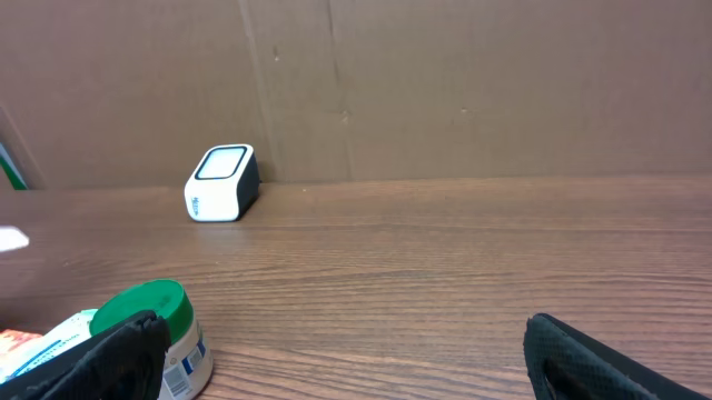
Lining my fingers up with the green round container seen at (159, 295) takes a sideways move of 5.9 inches to the left.
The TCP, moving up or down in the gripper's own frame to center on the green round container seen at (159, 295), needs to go 4.4 inches down.
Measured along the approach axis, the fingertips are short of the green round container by 5.8 inches.
